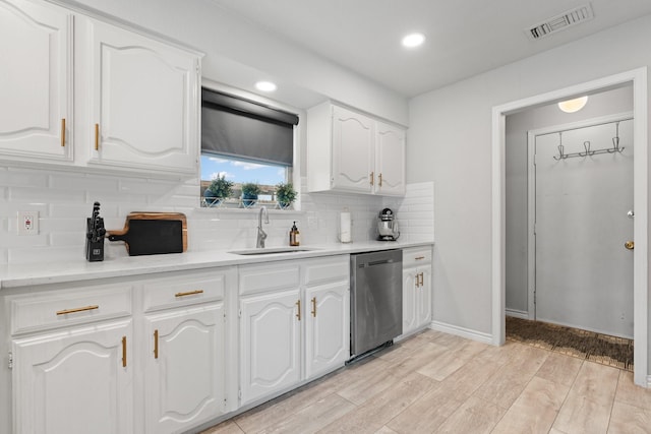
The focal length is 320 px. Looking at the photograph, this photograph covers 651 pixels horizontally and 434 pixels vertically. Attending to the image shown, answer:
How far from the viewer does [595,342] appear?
293 centimetres

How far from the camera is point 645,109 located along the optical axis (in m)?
2.15

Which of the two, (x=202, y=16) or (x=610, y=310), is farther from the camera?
(x=610, y=310)

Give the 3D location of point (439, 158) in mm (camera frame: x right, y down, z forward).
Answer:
(1198, -617, 3301)

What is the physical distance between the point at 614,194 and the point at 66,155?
4.34 meters

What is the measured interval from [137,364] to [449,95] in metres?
3.38

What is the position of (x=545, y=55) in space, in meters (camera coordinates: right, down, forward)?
(1.82, -1.34, 2.61)

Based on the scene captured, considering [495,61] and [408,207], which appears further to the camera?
[408,207]

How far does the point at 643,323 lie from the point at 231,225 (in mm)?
2981

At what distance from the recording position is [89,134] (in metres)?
1.58

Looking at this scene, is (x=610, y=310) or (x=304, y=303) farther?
(x=610, y=310)

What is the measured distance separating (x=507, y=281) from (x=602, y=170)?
1512 mm

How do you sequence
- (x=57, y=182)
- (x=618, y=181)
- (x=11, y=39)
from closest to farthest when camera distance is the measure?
(x=11, y=39) < (x=57, y=182) < (x=618, y=181)

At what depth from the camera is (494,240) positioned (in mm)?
2896

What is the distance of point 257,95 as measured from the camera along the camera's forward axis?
2.64 metres

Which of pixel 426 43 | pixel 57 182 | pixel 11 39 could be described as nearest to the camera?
pixel 11 39

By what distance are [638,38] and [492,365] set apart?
258cm

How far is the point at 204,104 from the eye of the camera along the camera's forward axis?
2.37m

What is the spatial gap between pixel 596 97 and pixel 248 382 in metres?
4.07

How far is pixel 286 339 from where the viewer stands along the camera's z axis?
2004 millimetres

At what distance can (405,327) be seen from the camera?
2.94 metres

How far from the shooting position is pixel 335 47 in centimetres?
250

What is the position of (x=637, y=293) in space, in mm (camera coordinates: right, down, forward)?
(2153, 527, 2178)
